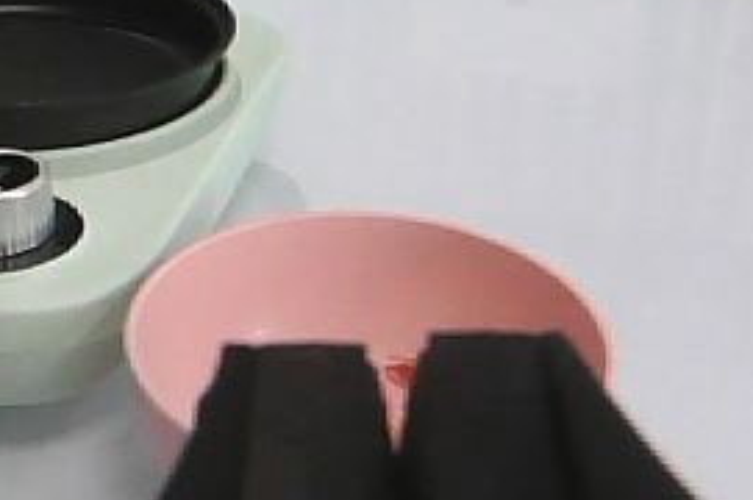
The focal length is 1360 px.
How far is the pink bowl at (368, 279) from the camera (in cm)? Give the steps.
Real size: about 13.1 cm
Edges: (126, 351), (577, 290)
Apparent size = sqrt((577 - 126)^2 + (351 - 290)^2) = 455 px
Depth = focal length * real size / apparent size = 1360 * 13.1 / 455 = 39.2 cm
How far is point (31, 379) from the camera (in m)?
0.38
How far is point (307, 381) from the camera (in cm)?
10.5
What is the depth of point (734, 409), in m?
0.45
